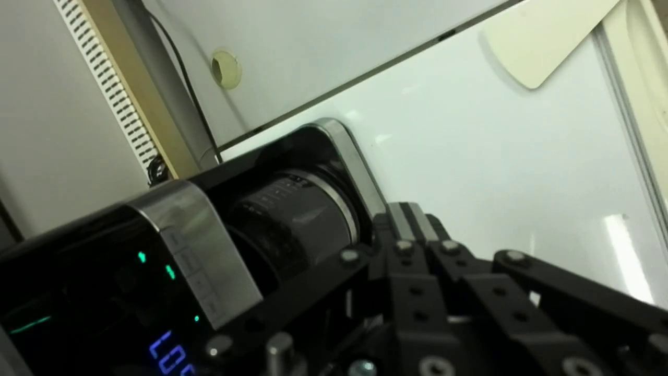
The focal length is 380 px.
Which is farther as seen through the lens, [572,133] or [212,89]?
[212,89]

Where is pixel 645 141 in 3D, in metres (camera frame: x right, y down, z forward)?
(0.264, -0.041, 0.326)

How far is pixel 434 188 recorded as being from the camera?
16.67 inches

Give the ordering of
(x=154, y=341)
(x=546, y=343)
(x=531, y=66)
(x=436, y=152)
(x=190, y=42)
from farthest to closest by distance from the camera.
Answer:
(x=190, y=42) → (x=436, y=152) → (x=531, y=66) → (x=154, y=341) → (x=546, y=343)

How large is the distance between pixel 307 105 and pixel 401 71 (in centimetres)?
26.4

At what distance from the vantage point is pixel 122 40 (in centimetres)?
71.1

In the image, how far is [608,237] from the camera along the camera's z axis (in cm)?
36.0

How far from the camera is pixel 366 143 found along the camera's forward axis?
450 mm

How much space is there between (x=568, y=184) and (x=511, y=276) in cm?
30.1

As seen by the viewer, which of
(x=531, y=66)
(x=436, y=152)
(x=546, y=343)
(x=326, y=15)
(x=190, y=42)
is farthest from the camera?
(x=190, y=42)

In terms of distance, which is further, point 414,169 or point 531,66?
point 414,169

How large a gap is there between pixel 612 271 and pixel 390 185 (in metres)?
0.231

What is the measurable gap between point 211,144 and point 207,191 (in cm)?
48.2

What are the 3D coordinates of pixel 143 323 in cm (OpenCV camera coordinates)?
(-11.0, 7.7, 22.0)

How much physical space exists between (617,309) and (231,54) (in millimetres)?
704

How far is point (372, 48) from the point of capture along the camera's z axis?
56.4 centimetres

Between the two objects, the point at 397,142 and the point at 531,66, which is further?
the point at 397,142

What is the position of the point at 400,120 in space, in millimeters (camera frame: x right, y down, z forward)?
(72, -77, 425)

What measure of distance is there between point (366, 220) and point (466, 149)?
12.8cm

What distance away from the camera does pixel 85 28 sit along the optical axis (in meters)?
0.685

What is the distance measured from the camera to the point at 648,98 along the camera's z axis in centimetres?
31.9

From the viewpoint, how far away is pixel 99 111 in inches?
28.30

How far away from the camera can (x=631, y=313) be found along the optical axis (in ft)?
0.320
